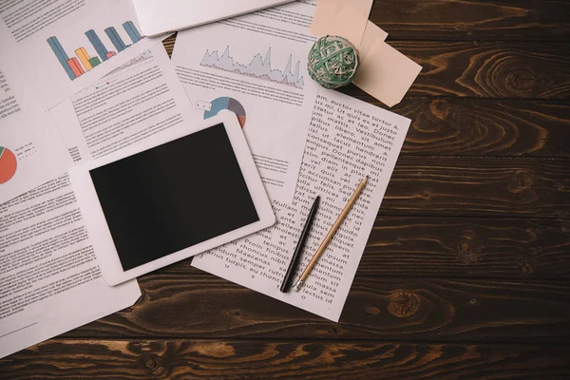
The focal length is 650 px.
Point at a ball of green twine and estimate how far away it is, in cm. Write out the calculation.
Location: (332, 62)
Endpoints: (332, 36), (332, 87)
Span in pixels = 87 - 36 = 51 px
True span ≈ 6.6 cm
Distance from the camera = focal length * true span / span in pixels = 650 * 6.6 / 51 = 84.1 cm
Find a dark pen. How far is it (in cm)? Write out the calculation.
Location: (299, 247)
Endpoints: (282, 292), (318, 197)
Span in pixels = sqrt((318 - 282)^2 + (292 - 197)^2) = 102 px
True span ≈ 13.7 cm
Distance from the camera = focal length * true span / span in pixels = 650 * 13.7 / 102 = 87.3 cm
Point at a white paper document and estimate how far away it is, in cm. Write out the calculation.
Location: (334, 181)
Endpoints: (270, 295), (380, 109)
Span in pixels = sqrt((380 - 270)^2 + (295 - 109)^2) = 216 px
True span ≈ 29.7 cm
Distance from the camera = focal length * true span / span in pixels = 650 * 29.7 / 216 = 89.4 cm
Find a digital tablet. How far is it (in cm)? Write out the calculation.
Location: (171, 198)
Endpoints: (87, 230), (255, 167)
Span in pixels = sqrt((255 - 87)^2 + (230 - 167)^2) = 179 px
True span ≈ 24.2 cm
Distance from the camera = focal length * true span / span in pixels = 650 * 24.2 / 179 = 87.9 cm
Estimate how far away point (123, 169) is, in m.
0.877
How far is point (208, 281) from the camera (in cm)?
88.2
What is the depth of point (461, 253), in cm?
89.1
